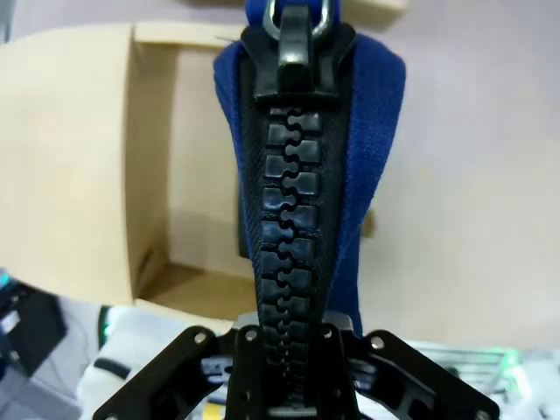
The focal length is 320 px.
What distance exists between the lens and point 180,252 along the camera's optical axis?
0.34m

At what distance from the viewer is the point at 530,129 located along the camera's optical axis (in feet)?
0.81

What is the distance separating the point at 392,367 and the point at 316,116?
7.9 cm

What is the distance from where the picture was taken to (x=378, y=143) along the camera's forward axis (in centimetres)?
7.8

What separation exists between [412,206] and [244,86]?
10.14 inches

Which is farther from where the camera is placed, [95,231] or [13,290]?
[13,290]

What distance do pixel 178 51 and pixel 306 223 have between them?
26.1 centimetres

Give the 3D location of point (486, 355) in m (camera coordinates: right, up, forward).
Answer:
(0.435, -0.290, 0.527)

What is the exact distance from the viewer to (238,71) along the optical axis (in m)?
0.08

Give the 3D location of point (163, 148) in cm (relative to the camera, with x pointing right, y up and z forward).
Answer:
(-11.0, 6.5, 28.3)

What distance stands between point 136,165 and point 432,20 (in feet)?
0.95

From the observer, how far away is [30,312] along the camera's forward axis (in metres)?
1.45

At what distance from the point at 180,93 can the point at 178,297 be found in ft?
0.64

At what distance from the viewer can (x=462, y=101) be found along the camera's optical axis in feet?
0.82

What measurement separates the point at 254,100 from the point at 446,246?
0.979ft

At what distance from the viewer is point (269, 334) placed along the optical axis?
0.274ft

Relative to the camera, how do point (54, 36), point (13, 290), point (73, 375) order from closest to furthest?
point (54, 36) → point (13, 290) → point (73, 375)

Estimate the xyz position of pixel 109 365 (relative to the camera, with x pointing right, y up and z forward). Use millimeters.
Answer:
(-239, -208, 371)

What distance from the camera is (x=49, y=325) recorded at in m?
1.65

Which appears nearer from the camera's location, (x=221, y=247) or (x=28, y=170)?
(x=28, y=170)

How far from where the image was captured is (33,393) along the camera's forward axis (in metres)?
2.33

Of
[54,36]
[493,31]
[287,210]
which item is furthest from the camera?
[493,31]

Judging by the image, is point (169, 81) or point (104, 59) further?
point (169, 81)
